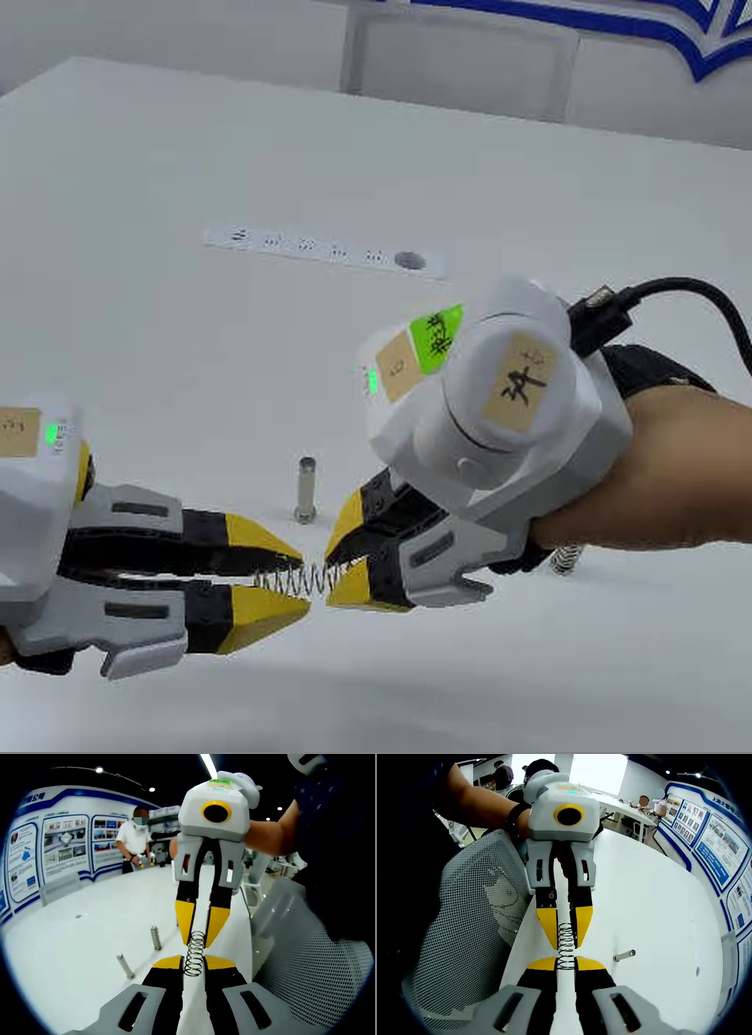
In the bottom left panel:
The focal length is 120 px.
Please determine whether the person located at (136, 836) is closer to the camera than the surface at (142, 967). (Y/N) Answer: N
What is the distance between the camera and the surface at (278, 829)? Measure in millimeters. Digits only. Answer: 222
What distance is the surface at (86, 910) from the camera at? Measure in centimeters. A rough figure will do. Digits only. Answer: 40
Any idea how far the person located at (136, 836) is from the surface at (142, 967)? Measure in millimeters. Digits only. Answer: 1482
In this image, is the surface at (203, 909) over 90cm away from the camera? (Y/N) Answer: N
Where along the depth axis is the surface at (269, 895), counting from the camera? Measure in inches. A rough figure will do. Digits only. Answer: 12
